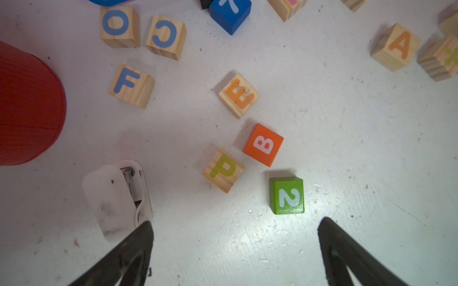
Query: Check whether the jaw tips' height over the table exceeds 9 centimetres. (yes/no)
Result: no
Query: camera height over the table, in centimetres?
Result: The lens's height over the table is 16.5 centimetres.
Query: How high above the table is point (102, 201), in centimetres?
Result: Relative to the table, the height of point (102, 201) is 3.9 centimetres.
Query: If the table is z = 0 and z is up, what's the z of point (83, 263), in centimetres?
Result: Relative to the table, the height of point (83, 263) is 0.0 centimetres.
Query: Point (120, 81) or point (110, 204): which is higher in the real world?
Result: Of point (120, 81) and point (110, 204), point (110, 204) is higher.
